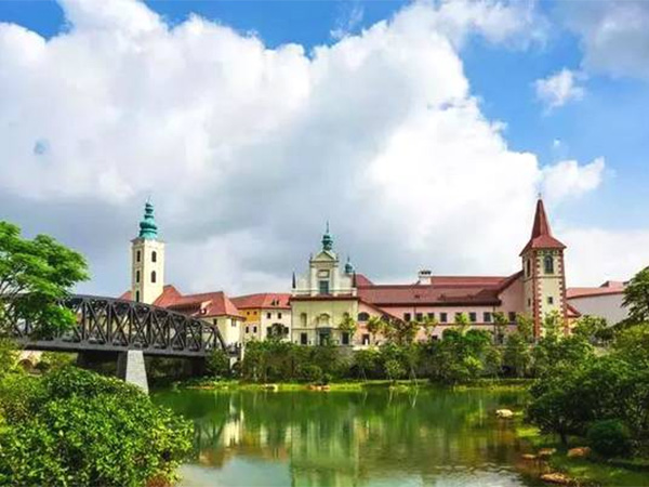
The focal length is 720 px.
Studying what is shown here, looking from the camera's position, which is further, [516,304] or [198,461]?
[516,304]

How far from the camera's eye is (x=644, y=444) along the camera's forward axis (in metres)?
22.9

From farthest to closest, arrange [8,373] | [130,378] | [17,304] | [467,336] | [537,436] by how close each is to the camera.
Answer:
[467,336] > [130,378] > [17,304] > [537,436] > [8,373]

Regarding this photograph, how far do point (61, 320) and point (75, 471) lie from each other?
92.2ft

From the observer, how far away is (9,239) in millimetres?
36875

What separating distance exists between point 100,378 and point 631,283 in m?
29.1

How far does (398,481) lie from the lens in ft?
70.3

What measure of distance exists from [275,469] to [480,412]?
19930mm

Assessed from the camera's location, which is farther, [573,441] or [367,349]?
[367,349]

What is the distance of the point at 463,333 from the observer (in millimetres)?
68750

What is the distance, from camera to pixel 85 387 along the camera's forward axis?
22.0 metres

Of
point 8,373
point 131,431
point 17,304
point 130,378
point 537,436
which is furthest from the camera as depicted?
point 130,378

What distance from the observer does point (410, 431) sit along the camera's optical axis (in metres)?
33.1

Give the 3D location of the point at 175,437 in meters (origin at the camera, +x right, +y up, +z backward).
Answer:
(-3.84, -5.01, -18.64)

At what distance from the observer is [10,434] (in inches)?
604

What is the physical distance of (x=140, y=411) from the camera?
1788 cm

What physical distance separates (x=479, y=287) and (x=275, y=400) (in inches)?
1327

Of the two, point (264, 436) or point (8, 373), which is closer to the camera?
point (8, 373)

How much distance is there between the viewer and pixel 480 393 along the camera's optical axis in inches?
2240

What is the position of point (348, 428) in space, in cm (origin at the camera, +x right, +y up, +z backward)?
(119, -899, -3519)

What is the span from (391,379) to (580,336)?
17023mm

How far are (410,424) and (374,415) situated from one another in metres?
5.85

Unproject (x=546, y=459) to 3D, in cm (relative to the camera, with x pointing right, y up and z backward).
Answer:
(728, -707, -2364)
